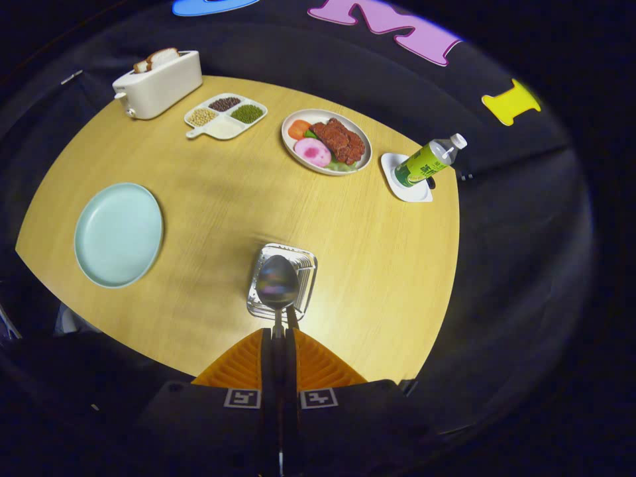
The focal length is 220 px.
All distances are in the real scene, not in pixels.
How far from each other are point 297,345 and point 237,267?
242 millimetres

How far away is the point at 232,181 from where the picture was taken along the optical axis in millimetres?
362

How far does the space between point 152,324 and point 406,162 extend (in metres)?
0.60

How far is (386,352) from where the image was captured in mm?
359

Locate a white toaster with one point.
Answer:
[158, 84]

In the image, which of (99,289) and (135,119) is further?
(135,119)

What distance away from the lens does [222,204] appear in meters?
0.34

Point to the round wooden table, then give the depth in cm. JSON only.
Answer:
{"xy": [381, 265], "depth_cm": 40.0}

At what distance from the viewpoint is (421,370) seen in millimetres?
389

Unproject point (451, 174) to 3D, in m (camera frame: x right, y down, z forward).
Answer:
(0.446, -0.238, 0.583)

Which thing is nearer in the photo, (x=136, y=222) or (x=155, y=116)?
(x=136, y=222)

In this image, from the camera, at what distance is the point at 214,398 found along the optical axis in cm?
5.2

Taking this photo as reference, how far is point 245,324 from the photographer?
0.30 metres

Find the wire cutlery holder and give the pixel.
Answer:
(305, 265)

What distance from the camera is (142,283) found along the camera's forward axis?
26.3 cm

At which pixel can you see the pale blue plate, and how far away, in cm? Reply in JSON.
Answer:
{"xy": [119, 234], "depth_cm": 26.3}

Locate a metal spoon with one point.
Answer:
(276, 283)

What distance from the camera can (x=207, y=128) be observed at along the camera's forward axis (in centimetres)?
35.9

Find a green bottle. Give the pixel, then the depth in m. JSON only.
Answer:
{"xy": [428, 161], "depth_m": 0.358}

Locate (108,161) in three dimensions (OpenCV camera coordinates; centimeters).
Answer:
(-45.4, -21.4, 28.1)

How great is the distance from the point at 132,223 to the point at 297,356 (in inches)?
14.68

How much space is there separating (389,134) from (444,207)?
0.27 metres
